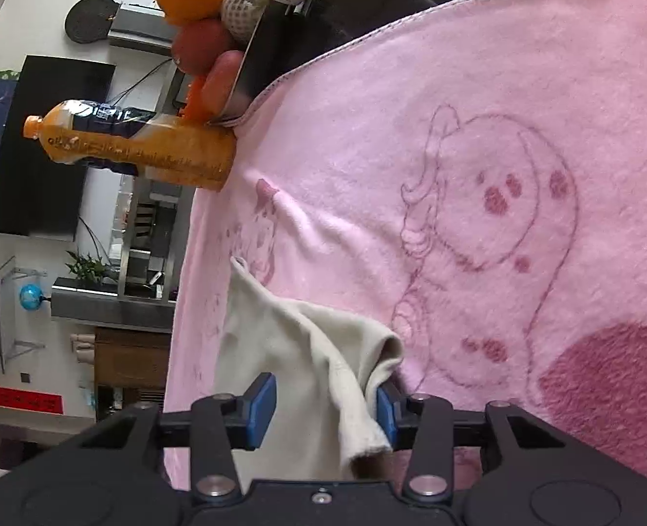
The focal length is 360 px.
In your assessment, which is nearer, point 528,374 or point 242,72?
point 528,374

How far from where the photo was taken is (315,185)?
242 millimetres

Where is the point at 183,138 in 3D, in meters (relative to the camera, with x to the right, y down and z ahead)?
(-0.172, -0.158, 0.413)

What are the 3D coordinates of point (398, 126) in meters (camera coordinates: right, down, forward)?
(0.038, -0.071, 0.176)

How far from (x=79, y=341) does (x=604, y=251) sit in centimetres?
268.1

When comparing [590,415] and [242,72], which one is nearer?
[590,415]

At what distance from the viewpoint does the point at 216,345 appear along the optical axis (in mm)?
382

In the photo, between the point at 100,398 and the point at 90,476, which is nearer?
the point at 90,476

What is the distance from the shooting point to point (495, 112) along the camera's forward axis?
0.412 ft

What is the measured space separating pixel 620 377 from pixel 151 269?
8.294 feet

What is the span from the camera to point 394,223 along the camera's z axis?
0.168 metres

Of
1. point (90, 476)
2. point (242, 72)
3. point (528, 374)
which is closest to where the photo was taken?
point (90, 476)

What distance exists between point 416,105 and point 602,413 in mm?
156

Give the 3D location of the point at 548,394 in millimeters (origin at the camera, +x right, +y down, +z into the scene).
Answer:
(70, 39, 91)

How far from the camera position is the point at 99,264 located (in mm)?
2093

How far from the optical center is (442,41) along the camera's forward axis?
155 mm

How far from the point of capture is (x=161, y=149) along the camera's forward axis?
0.402 meters

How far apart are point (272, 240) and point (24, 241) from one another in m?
2.567

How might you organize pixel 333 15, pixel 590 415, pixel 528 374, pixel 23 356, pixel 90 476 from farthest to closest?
pixel 23 356
pixel 333 15
pixel 528 374
pixel 590 415
pixel 90 476

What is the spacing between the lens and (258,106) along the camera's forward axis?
37.2cm

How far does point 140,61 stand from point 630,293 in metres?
2.614

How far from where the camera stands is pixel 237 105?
1.268 feet

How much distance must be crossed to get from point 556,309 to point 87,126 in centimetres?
47.5
